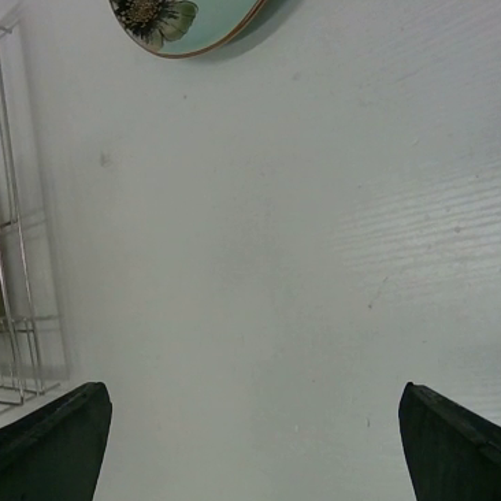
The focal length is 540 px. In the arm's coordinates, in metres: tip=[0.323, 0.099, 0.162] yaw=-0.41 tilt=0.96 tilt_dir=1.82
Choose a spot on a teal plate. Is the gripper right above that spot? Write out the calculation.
Teal plate: at (175, 25)
Spot straight below the gripper: (467, 323)
Gap right in the image ≈ -0.195 m
Gap up in the image ≈ 0.185 m
Image right, in the arm's axes = (cos(yaw), sin(yaw)) = (cos(-0.41), sin(-0.41)) = (0.917, -0.399)
Image up, in the arm's axes = (-sin(yaw), cos(yaw)) = (0.399, 0.917)
Move = gap right * image right + gap up * image up = -0.195 * (0.917, -0.399) + 0.185 * (0.399, 0.917) = (-0.105, 0.247) m
New position = tip + move = (0.323, 0.099) + (-0.105, 0.247) = (0.218, 0.346) m
Length of the move = sqrt((-0.105)^2 + 0.247^2) = 0.268 m
Lined up (within 0.02 m)? 0.268 >= 0.02, so no
